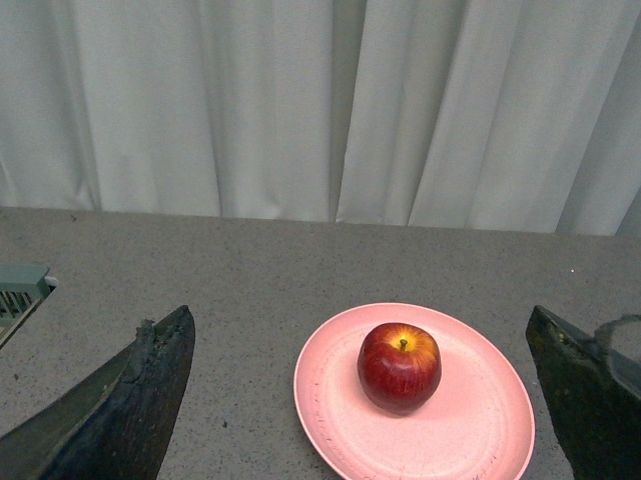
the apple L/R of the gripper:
right
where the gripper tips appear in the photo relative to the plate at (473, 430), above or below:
above
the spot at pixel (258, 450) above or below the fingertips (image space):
below
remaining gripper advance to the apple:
17.8 cm
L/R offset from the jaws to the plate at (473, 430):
right: 13.5 cm
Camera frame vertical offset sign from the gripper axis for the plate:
down
